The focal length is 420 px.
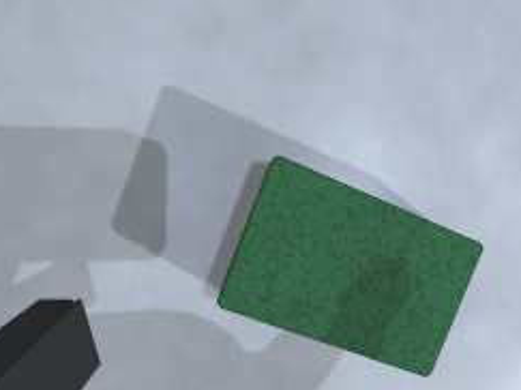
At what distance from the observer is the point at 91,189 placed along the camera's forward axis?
0.18 m

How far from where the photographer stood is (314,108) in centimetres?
18.4

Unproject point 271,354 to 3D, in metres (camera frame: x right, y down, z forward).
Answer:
(0.006, 0.072, 0.181)

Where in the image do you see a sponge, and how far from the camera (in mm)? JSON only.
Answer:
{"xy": [348, 268], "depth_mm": 155}

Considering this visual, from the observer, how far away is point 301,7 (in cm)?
18.5

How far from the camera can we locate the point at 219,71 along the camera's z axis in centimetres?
18.3

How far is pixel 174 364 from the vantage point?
18.0 cm

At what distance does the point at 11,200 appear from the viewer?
0.592ft

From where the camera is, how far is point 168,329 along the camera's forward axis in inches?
7.09

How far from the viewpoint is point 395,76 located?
185 millimetres
